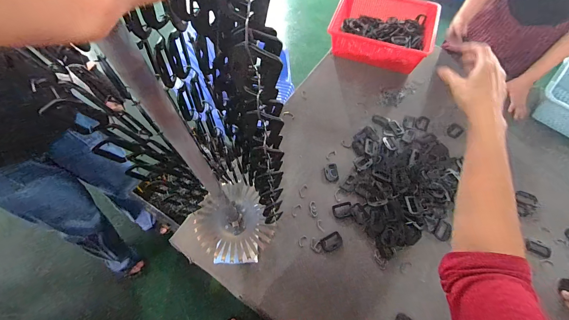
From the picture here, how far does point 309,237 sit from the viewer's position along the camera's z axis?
2.612ft

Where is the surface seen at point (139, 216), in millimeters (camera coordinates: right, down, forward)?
(-690, 266, 1318)

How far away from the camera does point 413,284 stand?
730mm

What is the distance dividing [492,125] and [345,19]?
0.987 m

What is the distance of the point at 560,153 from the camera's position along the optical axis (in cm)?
88.3

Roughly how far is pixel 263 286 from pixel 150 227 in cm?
86.9

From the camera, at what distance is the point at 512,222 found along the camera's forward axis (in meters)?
0.352

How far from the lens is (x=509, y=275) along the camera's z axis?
324mm

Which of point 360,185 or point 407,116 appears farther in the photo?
point 407,116

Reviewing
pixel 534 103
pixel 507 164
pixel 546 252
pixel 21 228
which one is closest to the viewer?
pixel 507 164

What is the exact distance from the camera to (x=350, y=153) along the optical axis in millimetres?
921

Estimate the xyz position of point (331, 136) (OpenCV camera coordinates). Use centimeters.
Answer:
(16.6, -8.5, 97.9)

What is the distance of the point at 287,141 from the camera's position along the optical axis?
36.43 inches

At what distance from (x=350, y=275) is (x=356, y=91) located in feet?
2.180

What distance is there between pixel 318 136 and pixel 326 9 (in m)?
1.653

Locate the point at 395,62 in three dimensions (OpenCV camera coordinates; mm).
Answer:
(411, -362, 1029)

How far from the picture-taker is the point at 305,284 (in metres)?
0.749

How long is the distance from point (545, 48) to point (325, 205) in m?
0.894

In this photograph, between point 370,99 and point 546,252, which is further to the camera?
point 370,99

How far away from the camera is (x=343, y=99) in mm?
1059

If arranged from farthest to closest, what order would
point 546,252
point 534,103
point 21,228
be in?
point 21,228 → point 534,103 → point 546,252

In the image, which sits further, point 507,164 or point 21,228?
point 21,228

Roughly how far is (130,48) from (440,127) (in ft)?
3.276
